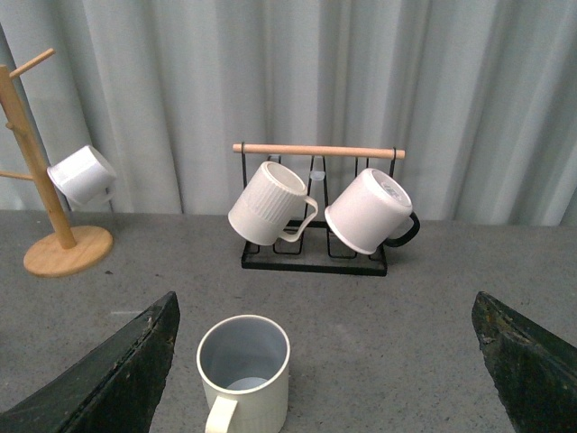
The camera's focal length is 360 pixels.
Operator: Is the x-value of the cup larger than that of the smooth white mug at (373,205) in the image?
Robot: no
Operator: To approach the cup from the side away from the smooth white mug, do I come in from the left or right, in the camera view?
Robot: left
